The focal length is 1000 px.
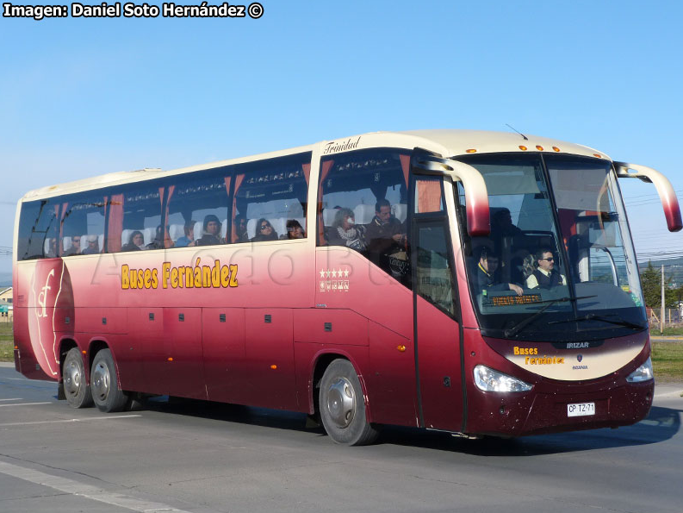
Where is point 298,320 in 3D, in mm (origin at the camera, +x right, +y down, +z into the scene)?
(-571, 845, 13243)

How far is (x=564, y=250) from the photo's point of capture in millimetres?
10973

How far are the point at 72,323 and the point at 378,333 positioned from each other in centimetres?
860

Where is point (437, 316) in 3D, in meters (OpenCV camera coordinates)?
(1.06, 0.67, 11.08)

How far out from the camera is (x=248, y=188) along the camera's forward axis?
14.4 metres

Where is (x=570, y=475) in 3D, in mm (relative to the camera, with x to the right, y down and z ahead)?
(2307, 2203, 10051)

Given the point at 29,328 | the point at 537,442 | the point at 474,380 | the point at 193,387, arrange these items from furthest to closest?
the point at 29,328
the point at 193,387
the point at 537,442
the point at 474,380

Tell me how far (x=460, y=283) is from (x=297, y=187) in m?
3.53

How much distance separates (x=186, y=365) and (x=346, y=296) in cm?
436

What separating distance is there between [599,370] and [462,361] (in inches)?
60.6

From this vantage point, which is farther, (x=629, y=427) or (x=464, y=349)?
(x=629, y=427)

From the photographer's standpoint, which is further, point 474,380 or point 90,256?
point 90,256

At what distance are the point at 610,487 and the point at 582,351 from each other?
1851 mm

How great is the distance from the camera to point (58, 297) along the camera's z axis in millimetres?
18944

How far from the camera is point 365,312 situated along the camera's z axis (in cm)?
1211

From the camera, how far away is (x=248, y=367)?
14282 millimetres

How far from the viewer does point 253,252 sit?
14103mm

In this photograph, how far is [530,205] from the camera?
36.3 feet

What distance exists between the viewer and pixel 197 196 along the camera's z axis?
50.9 ft

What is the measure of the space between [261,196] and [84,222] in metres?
5.66

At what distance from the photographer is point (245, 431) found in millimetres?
14579

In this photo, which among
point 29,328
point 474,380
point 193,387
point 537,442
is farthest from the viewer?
point 29,328

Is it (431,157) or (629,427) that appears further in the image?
(629,427)
